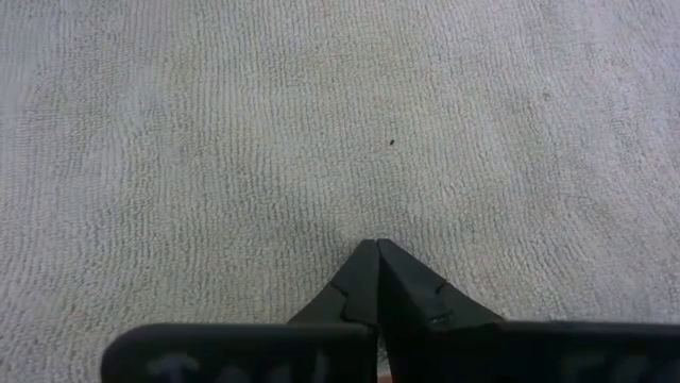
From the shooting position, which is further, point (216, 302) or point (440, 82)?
point (440, 82)

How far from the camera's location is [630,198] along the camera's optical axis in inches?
4.53

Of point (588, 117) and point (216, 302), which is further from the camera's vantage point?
point (588, 117)

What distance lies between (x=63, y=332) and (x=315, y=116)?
0.099 metres

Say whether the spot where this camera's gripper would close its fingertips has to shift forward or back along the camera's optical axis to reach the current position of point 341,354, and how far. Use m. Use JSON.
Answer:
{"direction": "back", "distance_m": 0.074}

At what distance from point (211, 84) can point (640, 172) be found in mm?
150

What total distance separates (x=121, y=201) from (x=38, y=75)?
2.18 inches

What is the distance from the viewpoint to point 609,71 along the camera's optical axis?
0.413 ft

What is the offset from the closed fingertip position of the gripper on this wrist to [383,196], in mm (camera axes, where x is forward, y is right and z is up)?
(2, 3, 17)

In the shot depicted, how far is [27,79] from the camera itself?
0.115m

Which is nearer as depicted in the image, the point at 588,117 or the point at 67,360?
the point at 67,360

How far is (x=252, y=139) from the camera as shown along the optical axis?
0.113 meters

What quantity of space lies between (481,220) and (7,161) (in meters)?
0.153

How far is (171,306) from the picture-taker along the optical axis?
101mm

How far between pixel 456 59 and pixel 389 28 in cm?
2.7

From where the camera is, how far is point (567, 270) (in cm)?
10.9

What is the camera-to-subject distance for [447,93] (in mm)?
121

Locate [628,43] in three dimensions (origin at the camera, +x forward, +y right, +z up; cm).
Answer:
(12.9, 10.9, 5.7)

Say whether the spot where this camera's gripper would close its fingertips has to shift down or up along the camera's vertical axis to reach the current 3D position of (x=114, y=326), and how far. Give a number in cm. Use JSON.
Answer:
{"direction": "down", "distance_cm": 2.0}

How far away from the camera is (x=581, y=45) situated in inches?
5.04

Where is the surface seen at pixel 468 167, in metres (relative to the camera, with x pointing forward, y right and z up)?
(0.115, 0.042, 0.009)

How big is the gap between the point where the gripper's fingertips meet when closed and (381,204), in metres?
0.015

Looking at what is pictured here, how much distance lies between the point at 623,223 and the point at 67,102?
0.189 metres

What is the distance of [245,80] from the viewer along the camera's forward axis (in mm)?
118

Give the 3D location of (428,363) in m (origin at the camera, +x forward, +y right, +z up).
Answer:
(0.061, 0.016, -0.030)
